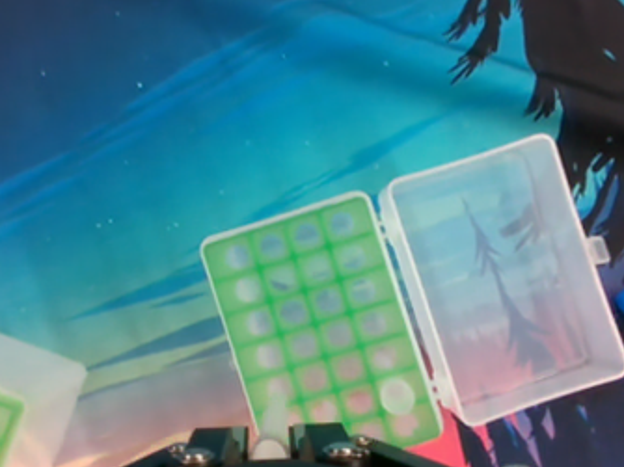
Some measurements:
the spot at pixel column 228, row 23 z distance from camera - 54cm
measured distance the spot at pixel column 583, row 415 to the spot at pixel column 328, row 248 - 24cm
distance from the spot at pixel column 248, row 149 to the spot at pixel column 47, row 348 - 18cm
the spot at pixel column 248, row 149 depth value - 54cm
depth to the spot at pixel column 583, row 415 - 54cm
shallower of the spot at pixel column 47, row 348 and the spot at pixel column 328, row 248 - the spot at pixel column 328, row 248
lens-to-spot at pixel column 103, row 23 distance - 54cm
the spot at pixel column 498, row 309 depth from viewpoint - 54cm
